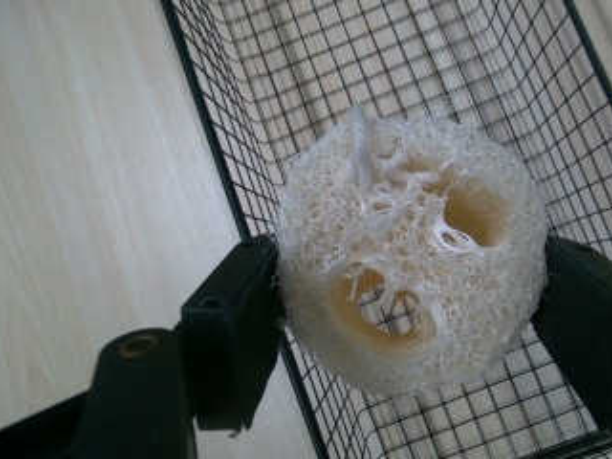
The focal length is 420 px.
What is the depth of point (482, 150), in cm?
8.6
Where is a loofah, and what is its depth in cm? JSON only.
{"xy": [412, 218], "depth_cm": 8.4}
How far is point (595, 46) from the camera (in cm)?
23.1
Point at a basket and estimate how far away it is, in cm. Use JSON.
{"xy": [482, 62], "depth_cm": 23.4}
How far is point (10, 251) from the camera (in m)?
0.246
